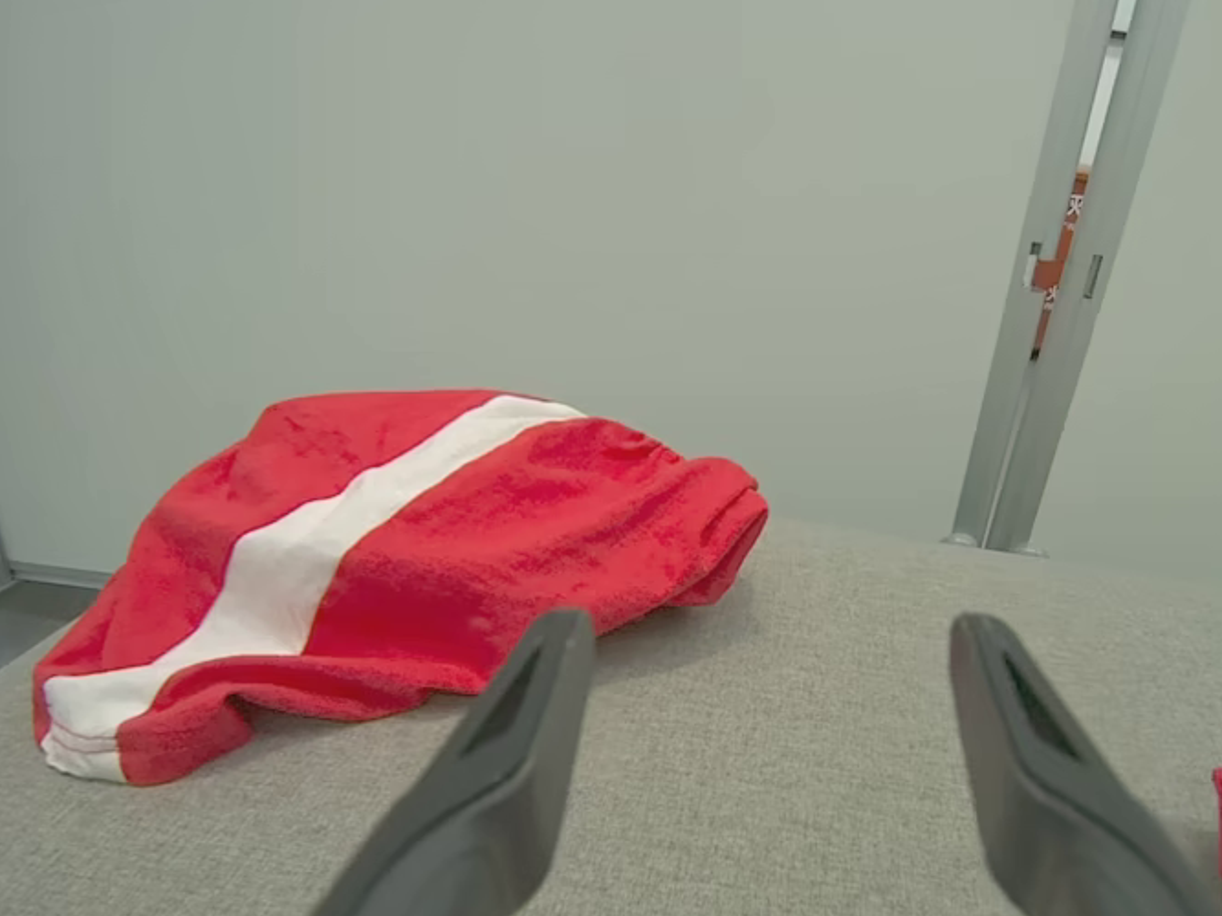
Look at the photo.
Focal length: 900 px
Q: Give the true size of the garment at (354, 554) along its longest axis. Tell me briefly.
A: Somewhere around 24.9 centimetres.
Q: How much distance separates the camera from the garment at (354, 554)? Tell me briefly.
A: About 30.9 centimetres.
